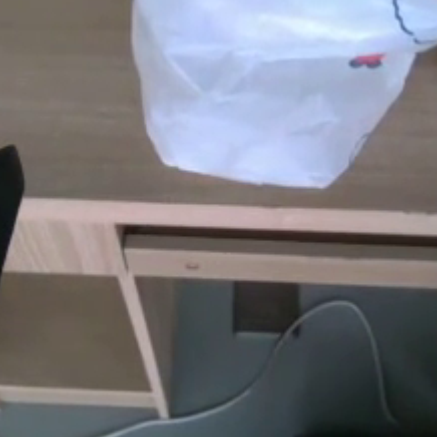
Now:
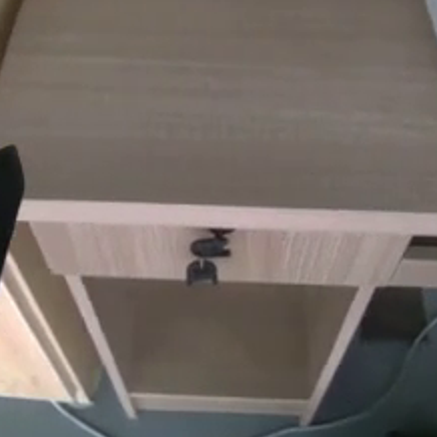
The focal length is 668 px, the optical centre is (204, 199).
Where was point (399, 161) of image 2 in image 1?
[82, 148]
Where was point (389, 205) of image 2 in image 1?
[56, 191]
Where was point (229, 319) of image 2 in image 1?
[89, 312]
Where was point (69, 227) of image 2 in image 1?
out of view
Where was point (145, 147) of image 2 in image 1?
out of view
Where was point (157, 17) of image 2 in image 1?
out of view
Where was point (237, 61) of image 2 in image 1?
out of view
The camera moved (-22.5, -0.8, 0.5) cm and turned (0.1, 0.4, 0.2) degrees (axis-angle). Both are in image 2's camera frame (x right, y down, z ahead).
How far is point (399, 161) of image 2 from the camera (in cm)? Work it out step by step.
Same point in image 1: (82, 148)
Lens distortion: small
With the camera's turn undone = (82, 148) rotated by (-0.1, -0.4, -0.2) degrees = (77, 150)
Disparity in x = 77 - 399 = -322 px
Pixels from centre = 77 - 204 = -127 px
Depth = (focal length * move right - pixels from centre * move ahead) / disparity = (668 * (-22.5) - (-127) * 0.5) / (-322) = (-15030 - (-63.5)) / (-322) = -14966.5 / (-322) = 46.5 cm
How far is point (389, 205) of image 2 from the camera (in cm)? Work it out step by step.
Same point in image 1: (56, 191)
Lens distortion: small
With the camera's turn undone = (56, 191) rotated by (-0.1, -0.4, -0.2) degrees = (51, 193)
Disparity in x = 51 - 389 = -338 px
Pixels from centre = 51 - 204 = -153 px
Depth = (focal length * move right - pixels from centre * move ahead) / disparity = (668 * (-22.5) - (-153) * 0.5) / (-338) = (-15030 - (-76.5)) / (-338) = -14953.5 / (-338) = 44.2 cm
